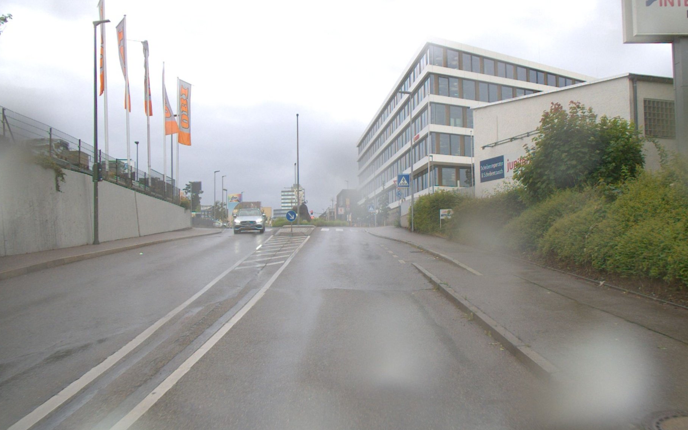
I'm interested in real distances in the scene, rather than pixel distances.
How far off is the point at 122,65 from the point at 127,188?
6.74 m

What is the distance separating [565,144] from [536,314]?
430 inches

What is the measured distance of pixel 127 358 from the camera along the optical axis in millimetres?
6470

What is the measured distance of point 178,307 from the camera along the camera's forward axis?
985cm

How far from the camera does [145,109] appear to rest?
1392 inches

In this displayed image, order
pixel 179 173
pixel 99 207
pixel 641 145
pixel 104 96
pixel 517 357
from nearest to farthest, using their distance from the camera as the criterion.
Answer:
pixel 517 357
pixel 641 145
pixel 99 207
pixel 104 96
pixel 179 173

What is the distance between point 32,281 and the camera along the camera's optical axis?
12.9 metres

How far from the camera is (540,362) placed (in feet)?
18.7

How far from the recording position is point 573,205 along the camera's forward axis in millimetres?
14822

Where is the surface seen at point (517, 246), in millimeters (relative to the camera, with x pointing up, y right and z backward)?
(-832, 4846, -16905)

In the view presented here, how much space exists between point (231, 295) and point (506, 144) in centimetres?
1967

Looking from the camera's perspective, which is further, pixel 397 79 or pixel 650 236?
pixel 397 79

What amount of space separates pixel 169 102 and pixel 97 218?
63.8ft

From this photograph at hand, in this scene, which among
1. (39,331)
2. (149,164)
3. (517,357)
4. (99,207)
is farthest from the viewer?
(149,164)

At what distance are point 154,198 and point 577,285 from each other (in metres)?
29.2

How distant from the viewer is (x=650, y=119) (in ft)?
69.4

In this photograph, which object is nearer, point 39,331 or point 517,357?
point 517,357

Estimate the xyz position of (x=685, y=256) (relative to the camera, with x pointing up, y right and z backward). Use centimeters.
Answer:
(-55, 481, -849)

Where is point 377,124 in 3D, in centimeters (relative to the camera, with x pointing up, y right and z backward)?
(517, 200, -3647)

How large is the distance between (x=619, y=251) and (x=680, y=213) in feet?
4.26

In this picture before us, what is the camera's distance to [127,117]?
31.2 metres

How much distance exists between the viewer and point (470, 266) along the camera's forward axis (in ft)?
47.0

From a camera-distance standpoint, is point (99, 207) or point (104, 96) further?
point (104, 96)
